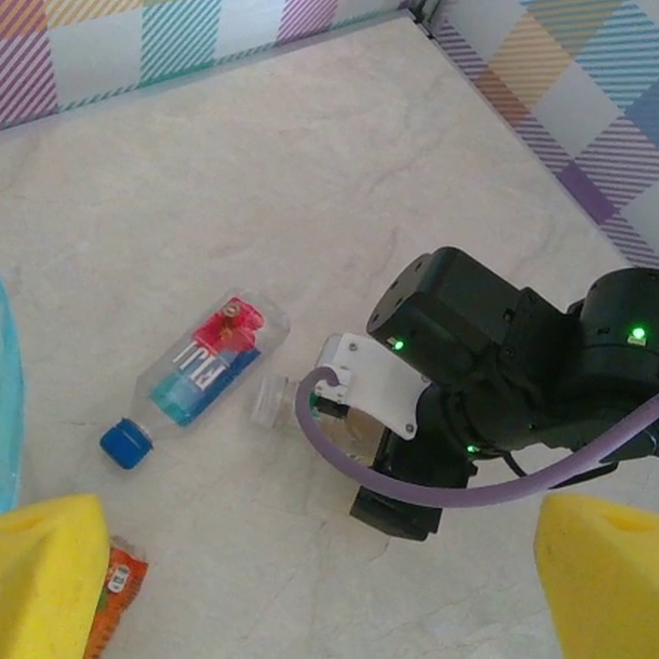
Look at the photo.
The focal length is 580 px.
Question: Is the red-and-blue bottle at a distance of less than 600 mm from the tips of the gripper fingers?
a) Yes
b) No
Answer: a)

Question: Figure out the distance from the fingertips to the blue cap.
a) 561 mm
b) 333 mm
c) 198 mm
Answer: b)

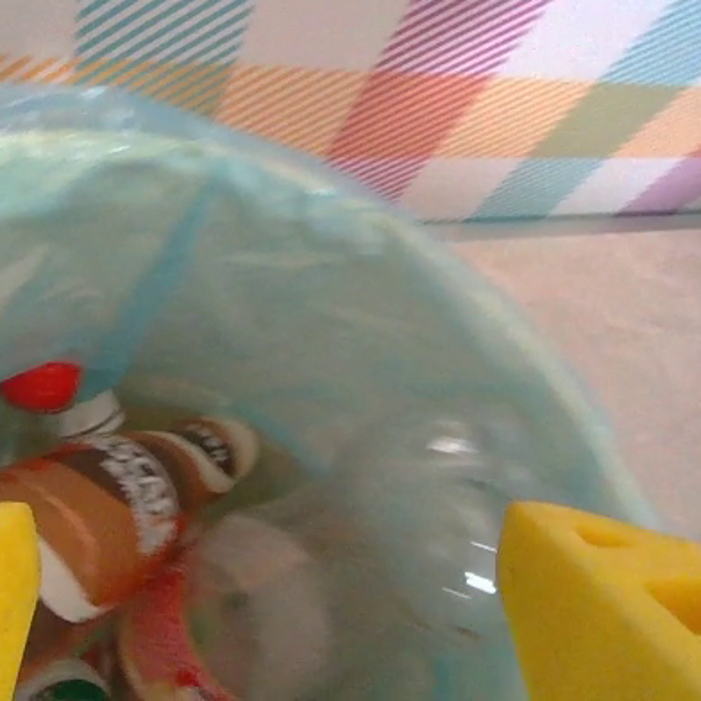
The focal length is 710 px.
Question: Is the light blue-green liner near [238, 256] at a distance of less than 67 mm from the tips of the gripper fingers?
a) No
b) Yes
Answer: a)

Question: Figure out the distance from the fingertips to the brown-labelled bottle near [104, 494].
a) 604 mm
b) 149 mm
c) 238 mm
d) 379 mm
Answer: b)

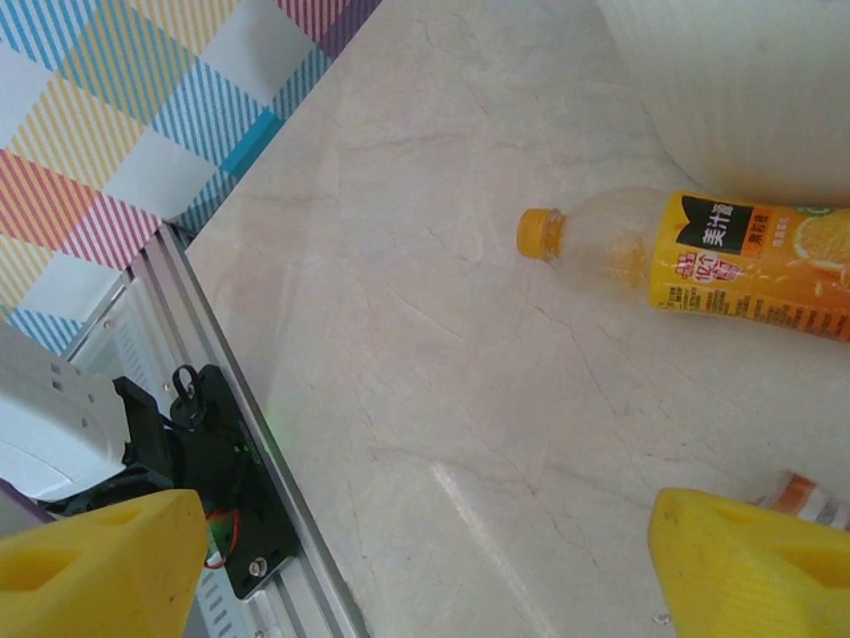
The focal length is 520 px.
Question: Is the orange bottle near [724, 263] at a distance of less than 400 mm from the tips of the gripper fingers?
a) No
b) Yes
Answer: b)

